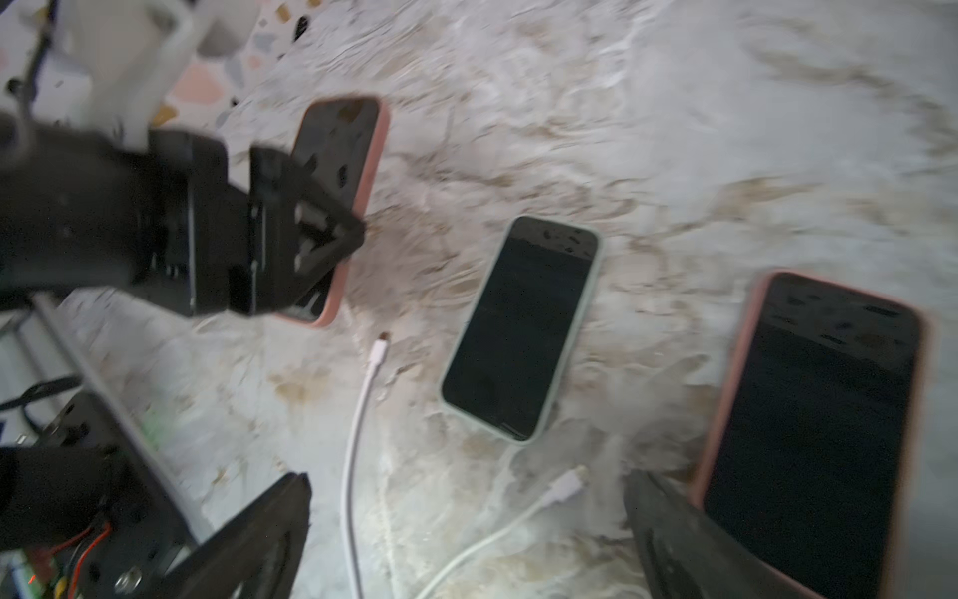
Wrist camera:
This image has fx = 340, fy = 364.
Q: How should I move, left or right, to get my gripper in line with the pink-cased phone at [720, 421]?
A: Hmm, right.
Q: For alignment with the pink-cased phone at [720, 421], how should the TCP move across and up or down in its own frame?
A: Move the gripper 13.4 centimeters right and 4.9 centimeters down.
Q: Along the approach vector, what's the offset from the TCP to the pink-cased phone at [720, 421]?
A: Roughly 7.4 centimeters.
